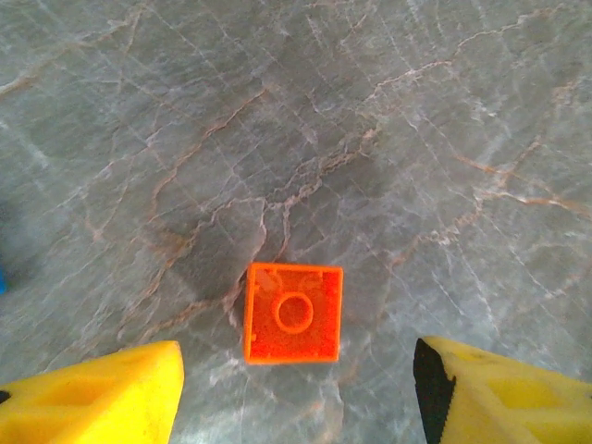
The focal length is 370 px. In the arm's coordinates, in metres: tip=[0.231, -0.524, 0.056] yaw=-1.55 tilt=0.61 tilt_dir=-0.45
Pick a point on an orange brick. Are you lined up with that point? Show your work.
Orange brick: pixel (292, 309)
Spot straight below the gripper: (270, 334)
Offset right in the image ≈ 0.008 m
Offset up in the image ≈ 0.008 m
Image right, in the arm's axes = (cos(yaw), sin(yaw)) = (cos(-1.55), sin(-1.55)) = (0.021, -1.000)
Image up, in the arm's axes = (-sin(yaw), cos(yaw)) = (1.000, 0.021)
Move = offset right · image right + offset up · image up = 0.008 · (0.021, -1.000) + 0.008 · (1.000, 0.021) = (0.008, -0.008) m
Target = tip + move = (0.231, -0.524) + (0.008, -0.008) = (0.239, -0.532) m
Distance to move = √(0.008² + (-0.008)²) = 0.011 m
Lined up (within 0.02 m)? 0.011 < 0.02, so yes
